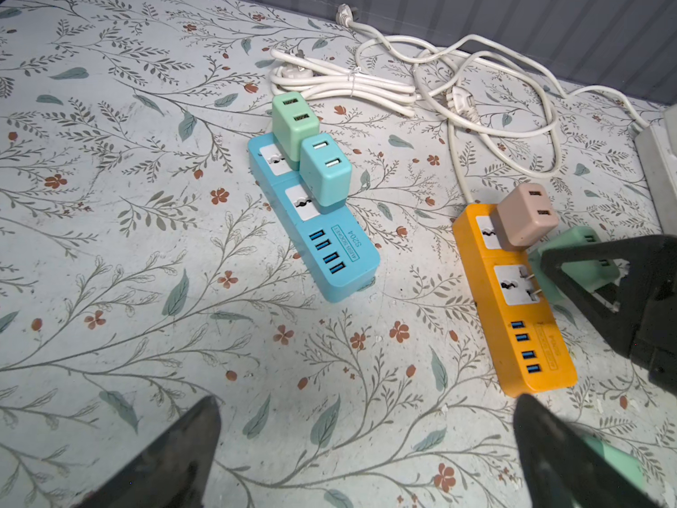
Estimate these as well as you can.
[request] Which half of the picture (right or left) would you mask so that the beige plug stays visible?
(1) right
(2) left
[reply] (2)
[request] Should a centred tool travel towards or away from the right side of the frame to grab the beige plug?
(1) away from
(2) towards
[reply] (2)
